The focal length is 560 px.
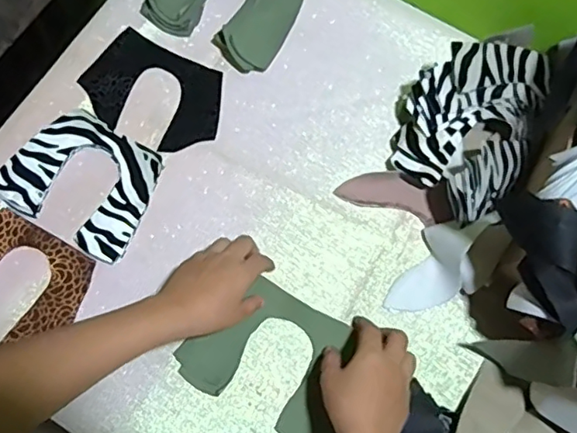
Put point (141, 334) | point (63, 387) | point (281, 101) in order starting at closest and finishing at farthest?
point (63, 387) < point (141, 334) < point (281, 101)

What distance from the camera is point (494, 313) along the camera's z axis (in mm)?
567

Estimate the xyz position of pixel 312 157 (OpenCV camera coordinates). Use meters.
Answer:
(0.025, -0.064, 0.622)

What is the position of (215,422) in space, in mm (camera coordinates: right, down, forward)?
(-70, 198, 522)

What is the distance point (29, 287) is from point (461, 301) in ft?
1.433

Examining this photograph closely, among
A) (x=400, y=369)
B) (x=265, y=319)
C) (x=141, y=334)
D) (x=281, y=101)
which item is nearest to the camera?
(x=141, y=334)

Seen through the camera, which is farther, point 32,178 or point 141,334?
point 32,178

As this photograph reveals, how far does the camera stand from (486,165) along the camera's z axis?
56.6 centimetres

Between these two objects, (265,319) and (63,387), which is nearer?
(63,387)

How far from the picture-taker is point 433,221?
609 mm

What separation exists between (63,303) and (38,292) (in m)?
0.029

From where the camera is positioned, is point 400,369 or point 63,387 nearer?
point 63,387

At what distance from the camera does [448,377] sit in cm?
56.0

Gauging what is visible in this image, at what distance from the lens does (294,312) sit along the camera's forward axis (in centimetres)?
56.5

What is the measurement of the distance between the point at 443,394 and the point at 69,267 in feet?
1.295

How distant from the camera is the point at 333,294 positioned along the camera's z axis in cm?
57.6

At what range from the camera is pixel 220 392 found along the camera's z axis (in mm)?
530

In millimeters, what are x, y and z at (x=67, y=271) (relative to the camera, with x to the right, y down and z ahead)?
(-228, 56, 552)

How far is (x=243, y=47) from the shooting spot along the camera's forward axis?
2.088 feet

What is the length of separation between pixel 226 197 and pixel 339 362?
0.212 metres

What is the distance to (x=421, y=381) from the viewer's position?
556mm

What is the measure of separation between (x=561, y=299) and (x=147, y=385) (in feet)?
1.201

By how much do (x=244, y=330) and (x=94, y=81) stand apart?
322mm
